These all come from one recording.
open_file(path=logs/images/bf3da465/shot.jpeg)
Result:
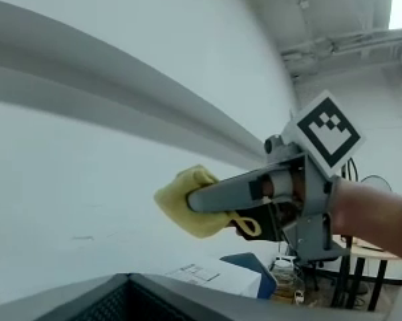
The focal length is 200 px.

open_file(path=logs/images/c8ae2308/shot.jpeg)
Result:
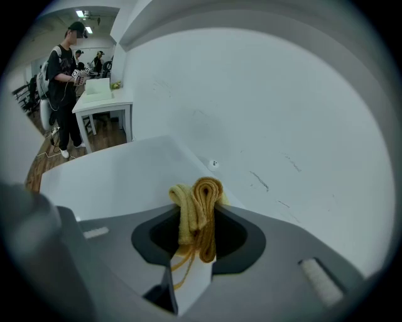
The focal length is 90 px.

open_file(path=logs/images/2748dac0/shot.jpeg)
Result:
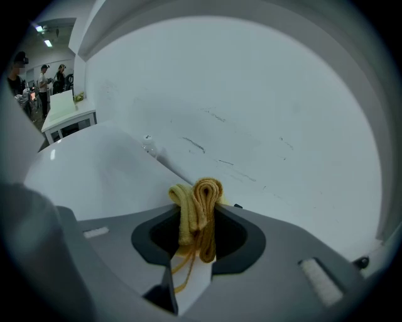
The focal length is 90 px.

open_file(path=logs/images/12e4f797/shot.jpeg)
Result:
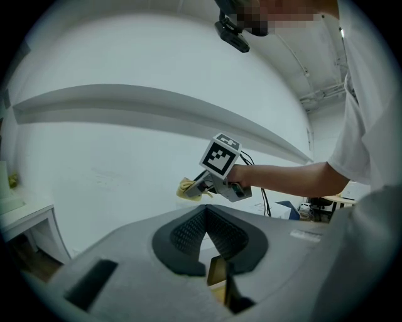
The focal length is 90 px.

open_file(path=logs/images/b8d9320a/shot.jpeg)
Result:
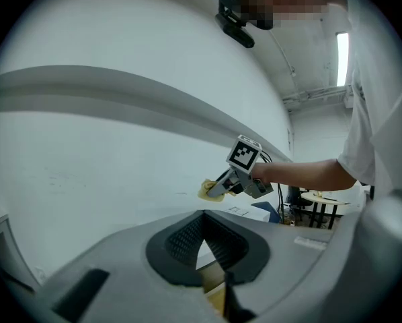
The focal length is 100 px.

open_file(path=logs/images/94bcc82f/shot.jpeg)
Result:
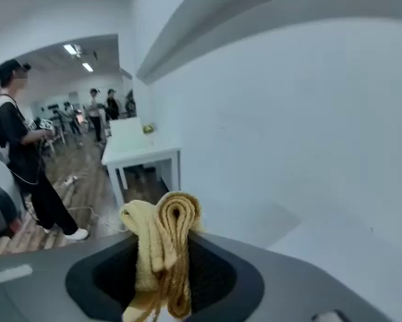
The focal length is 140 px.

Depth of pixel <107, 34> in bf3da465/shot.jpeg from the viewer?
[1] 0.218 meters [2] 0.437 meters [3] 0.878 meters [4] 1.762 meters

[2] 0.437 meters

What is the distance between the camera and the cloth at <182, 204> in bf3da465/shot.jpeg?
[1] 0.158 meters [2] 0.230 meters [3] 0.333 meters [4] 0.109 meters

[2] 0.230 meters

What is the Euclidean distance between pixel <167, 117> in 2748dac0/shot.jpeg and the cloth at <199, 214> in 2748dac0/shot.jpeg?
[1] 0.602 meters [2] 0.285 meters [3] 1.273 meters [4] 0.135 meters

[2] 0.285 meters

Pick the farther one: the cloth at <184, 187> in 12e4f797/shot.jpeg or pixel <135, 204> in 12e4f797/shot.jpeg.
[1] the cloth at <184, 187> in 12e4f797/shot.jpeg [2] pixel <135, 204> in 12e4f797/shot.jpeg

[2] pixel <135, 204> in 12e4f797/shot.jpeg

